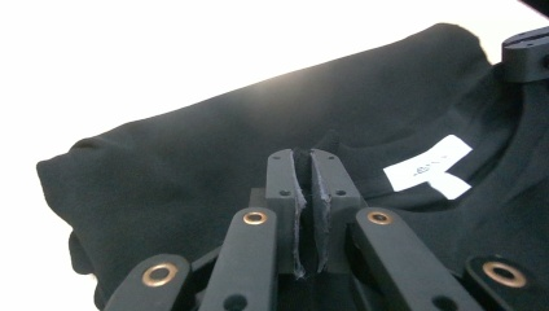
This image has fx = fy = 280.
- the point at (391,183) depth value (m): 0.16
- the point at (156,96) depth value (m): 0.18
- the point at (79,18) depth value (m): 0.20
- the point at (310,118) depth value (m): 0.17
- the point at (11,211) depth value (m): 0.13
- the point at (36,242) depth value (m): 0.12
